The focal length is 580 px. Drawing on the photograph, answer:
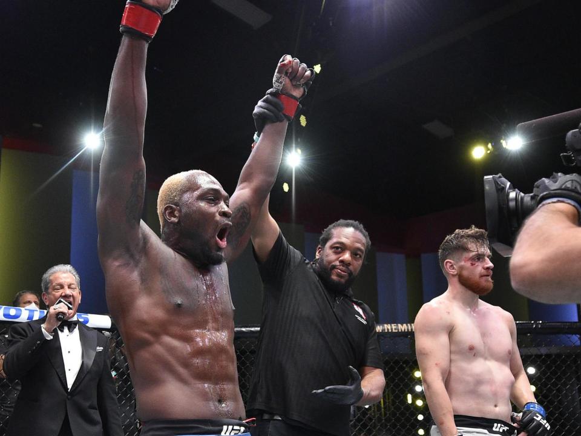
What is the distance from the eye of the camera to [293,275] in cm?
242

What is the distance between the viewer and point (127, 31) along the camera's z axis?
1.54 metres

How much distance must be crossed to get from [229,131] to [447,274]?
462 centimetres

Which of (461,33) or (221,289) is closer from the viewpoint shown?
(221,289)

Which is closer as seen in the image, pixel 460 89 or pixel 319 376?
pixel 319 376

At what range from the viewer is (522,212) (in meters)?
1.11

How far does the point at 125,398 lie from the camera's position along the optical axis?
3.14 meters

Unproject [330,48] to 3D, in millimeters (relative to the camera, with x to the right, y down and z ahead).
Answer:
(381, -1607, 5516)

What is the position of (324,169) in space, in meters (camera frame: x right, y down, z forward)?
(0.54, -0.78, 9.29)

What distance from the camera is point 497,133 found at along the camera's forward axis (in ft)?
25.6

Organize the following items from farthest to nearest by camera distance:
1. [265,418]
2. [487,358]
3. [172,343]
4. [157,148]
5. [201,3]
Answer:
[157,148], [201,3], [487,358], [265,418], [172,343]

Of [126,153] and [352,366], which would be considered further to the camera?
[352,366]

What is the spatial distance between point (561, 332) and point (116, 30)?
4617 mm

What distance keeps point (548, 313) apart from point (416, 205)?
316cm

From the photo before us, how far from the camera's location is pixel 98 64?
580cm

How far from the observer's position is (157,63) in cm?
616

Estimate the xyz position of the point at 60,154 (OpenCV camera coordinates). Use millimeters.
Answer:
(-2470, -680, 6266)

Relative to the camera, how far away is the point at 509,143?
758 cm

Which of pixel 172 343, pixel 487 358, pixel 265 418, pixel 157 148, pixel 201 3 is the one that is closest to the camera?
pixel 172 343

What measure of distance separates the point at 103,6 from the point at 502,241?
507cm

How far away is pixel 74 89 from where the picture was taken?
6.05 m

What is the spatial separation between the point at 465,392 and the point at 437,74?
5003 millimetres

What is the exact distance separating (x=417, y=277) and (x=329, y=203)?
2.66m
